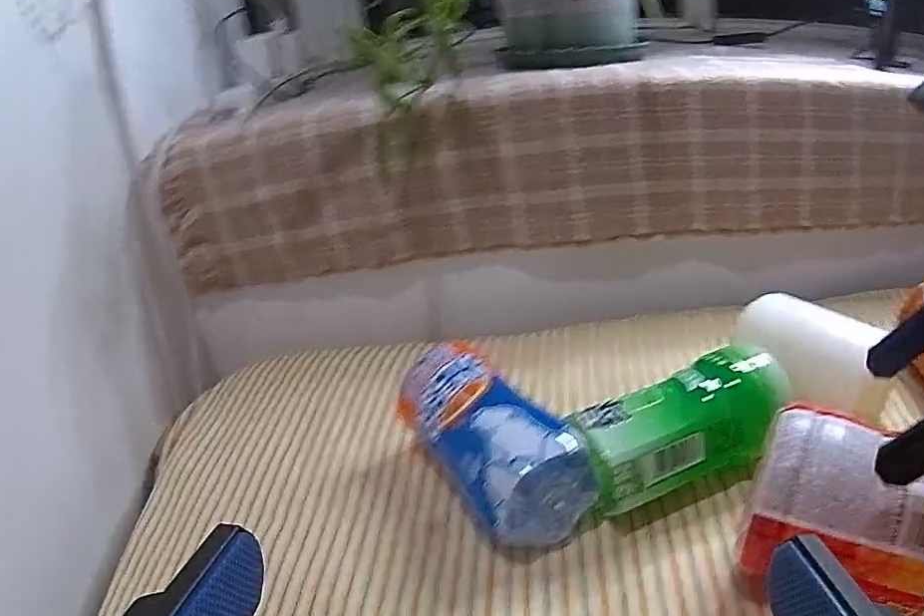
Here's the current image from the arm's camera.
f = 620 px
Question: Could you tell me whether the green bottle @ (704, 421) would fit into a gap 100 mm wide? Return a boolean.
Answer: true

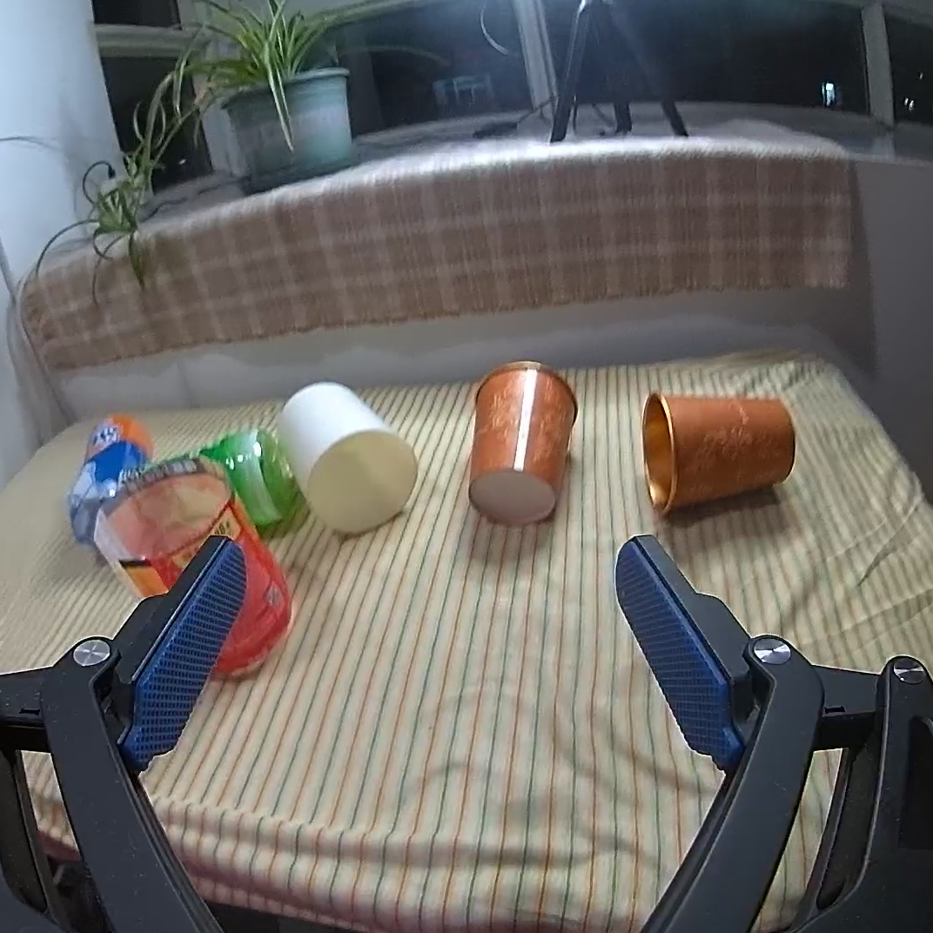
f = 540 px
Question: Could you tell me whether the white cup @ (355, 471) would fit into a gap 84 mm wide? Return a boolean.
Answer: true

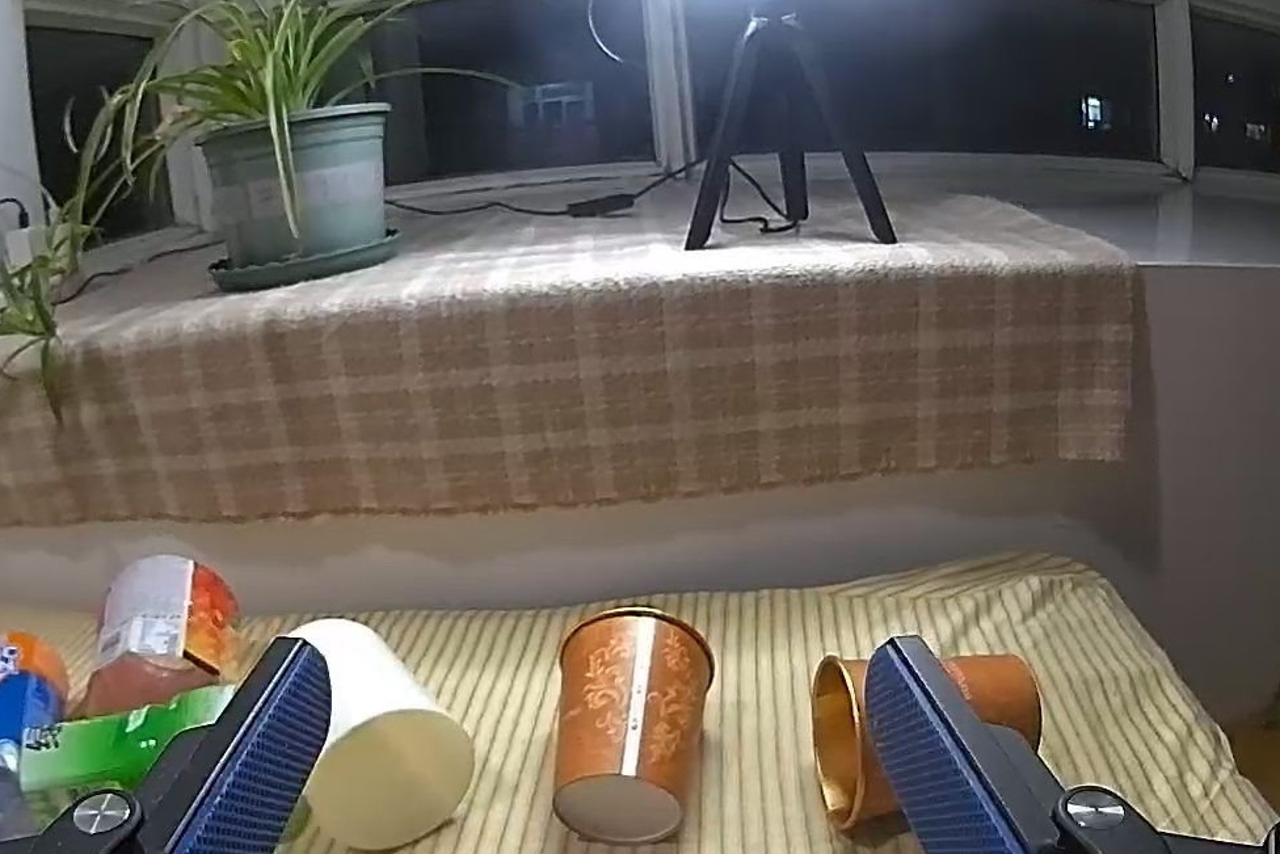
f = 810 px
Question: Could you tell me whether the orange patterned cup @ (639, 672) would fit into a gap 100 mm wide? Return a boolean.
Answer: true

